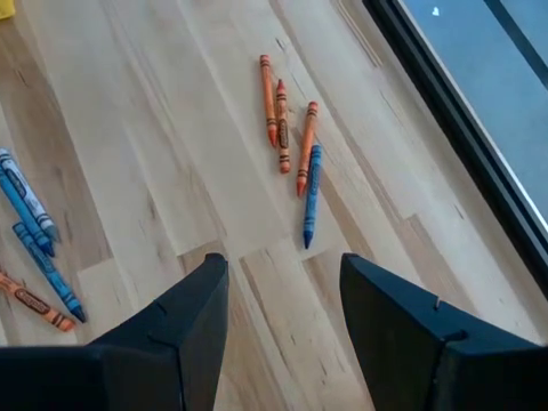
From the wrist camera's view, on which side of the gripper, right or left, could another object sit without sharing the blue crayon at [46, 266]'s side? right
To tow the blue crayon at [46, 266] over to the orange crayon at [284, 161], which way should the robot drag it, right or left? right
